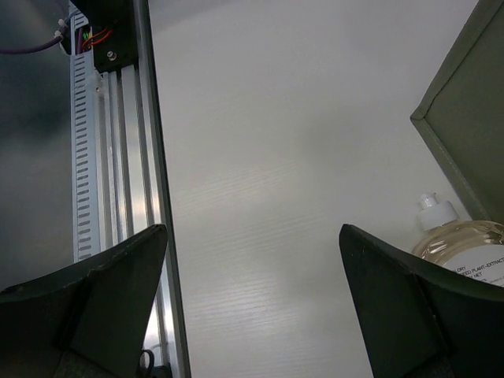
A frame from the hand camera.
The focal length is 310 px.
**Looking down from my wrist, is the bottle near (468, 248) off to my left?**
no

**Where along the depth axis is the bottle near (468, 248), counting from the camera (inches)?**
Seen from the camera, the bottle near (468, 248) lies at a depth of 9.9 inches.

